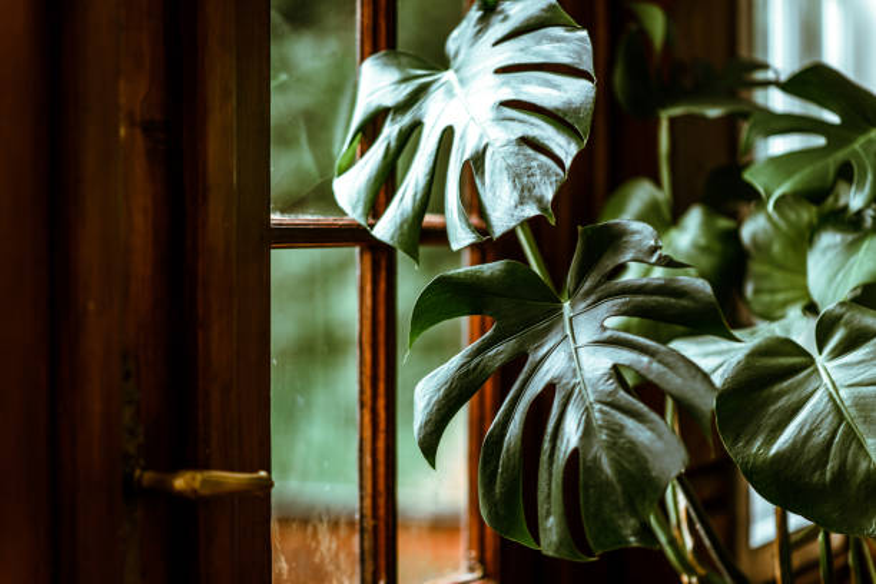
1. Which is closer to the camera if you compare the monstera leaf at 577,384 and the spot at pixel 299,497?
The monstera leaf at 577,384
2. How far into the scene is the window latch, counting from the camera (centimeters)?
~109.0 centimetres
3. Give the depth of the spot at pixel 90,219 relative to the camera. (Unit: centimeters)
~106.6 centimetres
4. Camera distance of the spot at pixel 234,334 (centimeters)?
~114.7 centimetres
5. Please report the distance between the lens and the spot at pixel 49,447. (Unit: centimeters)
~106.4 centimetres
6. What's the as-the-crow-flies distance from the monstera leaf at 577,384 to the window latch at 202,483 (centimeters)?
~31.0 centimetres
